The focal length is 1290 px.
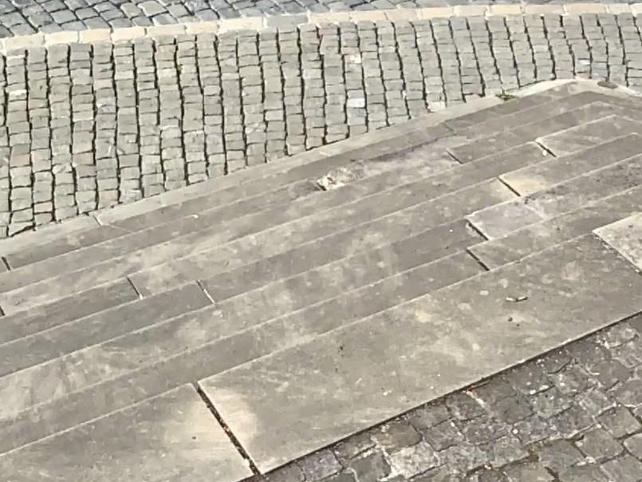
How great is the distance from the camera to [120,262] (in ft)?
15.9

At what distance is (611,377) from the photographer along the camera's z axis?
3027 mm

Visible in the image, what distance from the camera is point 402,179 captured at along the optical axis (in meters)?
4.98

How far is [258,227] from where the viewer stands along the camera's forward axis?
4806 millimetres

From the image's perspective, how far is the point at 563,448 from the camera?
2831mm

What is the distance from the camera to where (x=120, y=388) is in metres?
3.35

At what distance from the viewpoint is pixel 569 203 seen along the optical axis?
13.4 feet

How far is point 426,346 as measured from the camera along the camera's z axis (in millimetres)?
3149

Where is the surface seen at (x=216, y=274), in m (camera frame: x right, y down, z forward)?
(-0.33, 0.11, 4.25)

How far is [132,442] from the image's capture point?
298cm
